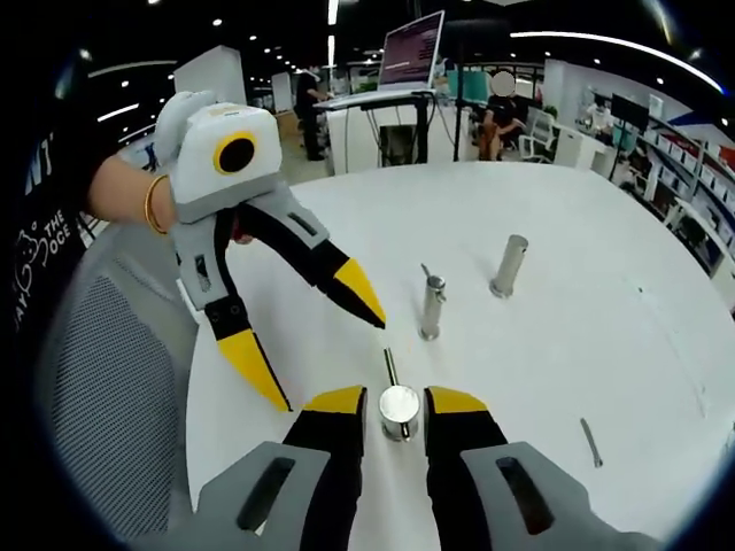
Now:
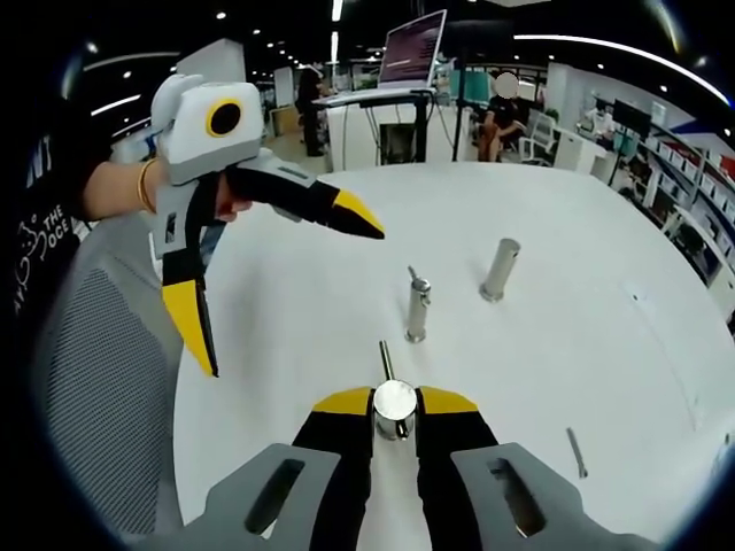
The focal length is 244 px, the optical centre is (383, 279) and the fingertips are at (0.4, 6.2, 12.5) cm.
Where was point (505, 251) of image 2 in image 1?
[514, 248]
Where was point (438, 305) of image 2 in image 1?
[451, 302]
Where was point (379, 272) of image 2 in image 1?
[390, 272]
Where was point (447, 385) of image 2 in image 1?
[457, 384]
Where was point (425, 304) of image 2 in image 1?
[441, 300]
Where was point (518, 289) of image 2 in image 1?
[527, 285]
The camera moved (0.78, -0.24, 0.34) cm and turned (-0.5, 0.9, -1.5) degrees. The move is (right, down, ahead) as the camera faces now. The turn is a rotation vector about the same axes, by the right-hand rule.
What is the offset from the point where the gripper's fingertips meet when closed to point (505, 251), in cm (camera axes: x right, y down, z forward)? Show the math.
Match in image 1: (514, 248)
Lens distortion: too large to triangulate
Estimated depth ≈ 18.9 cm
Right of the camera ≈ 10.5 cm
Down from the camera ≈ -2.4 cm
Offset = (right, down, depth) - fingertips = (10.5, -2.4, 18.9) - (0.4, 6.2, 12.5) = (10.1, -8.6, 6.4) cm
Between the fingers? no
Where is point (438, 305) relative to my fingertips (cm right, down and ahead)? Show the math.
Match in image 1: (451, 302)
Lens distortion: small
Without the rotation = (451, 302) rotated by (0.5, -0.9, 1.5) degrees = (446, 301)
Shift in x = 446 - 438 = 8 px, too small to triangulate
Estimated depth ≈ 22.4 cm
Right of the camera = (x - centre x) × depth / focal length = (438 - 383) × 22.4 / 244 = 5.0 cm
Down from the camera = (y - centre y) × depth / focal length = (305 - 279) × 22.4 / 244 = 2.4 cm
Offset = (right, down, depth) - fingertips = (5.0, 2.4, 22.4) - (0.4, 6.2, 12.5) = (4.6, -3.8, 9.9) cm
Between the fingers? no
